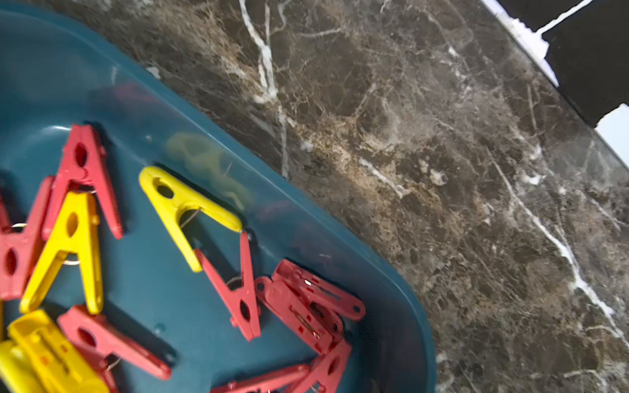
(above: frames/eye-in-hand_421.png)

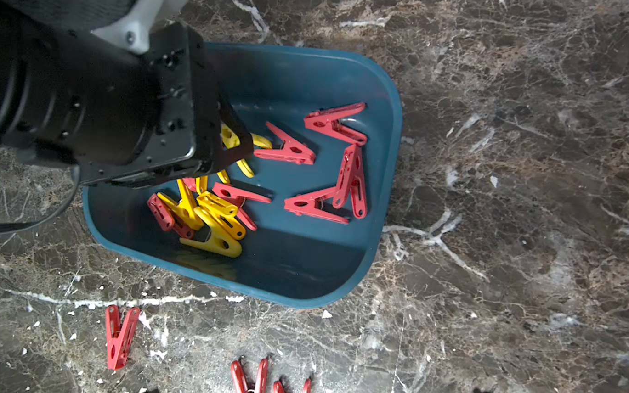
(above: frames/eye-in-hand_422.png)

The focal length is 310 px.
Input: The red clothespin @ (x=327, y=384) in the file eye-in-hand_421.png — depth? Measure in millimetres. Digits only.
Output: 172
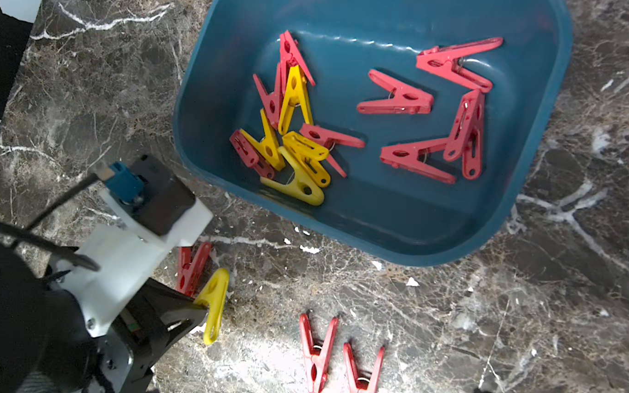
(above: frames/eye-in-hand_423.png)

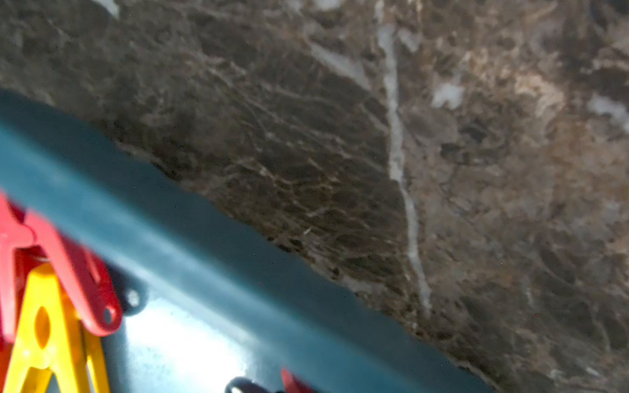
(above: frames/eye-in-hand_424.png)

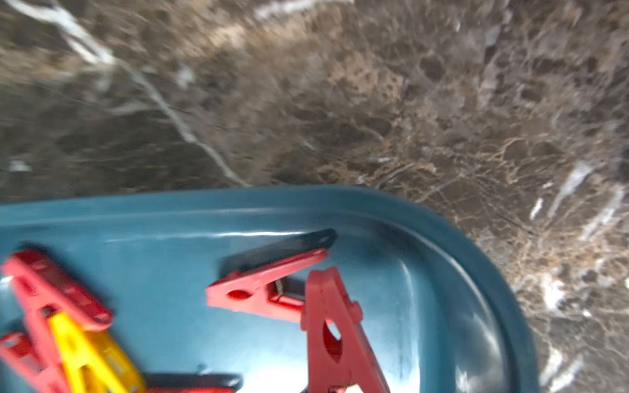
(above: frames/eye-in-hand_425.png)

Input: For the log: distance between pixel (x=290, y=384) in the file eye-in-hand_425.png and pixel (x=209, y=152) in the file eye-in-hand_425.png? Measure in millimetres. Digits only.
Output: 111
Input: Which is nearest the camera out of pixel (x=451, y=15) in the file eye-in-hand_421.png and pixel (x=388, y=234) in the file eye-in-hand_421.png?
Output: pixel (x=388, y=234) in the file eye-in-hand_421.png
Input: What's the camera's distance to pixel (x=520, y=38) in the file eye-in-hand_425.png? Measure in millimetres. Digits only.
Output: 128
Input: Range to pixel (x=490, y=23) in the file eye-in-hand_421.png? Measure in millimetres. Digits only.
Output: 309
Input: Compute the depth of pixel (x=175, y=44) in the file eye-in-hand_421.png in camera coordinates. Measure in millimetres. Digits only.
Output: 201
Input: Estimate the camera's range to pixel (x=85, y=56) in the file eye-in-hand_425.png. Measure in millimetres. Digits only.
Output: 153
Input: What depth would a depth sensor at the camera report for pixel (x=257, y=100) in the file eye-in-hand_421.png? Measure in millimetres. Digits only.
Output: 212
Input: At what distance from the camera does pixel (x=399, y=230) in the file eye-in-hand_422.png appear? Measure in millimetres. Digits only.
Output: 251
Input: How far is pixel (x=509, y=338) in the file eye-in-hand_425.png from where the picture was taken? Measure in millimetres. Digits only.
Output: 69
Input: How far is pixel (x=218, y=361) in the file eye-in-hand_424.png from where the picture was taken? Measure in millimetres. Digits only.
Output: 96
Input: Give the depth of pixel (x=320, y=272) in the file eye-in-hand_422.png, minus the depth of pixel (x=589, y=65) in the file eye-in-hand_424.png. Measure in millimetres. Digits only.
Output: 162
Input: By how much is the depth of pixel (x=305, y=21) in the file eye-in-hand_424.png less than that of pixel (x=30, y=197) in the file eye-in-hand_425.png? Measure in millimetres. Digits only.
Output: 68
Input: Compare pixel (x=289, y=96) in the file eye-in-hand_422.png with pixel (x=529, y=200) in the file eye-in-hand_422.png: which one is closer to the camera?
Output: pixel (x=529, y=200) in the file eye-in-hand_422.png
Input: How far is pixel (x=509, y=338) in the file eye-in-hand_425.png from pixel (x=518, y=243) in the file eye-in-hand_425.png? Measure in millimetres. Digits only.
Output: 75
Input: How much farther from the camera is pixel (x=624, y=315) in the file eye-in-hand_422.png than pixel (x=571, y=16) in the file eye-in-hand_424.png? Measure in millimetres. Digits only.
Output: 111
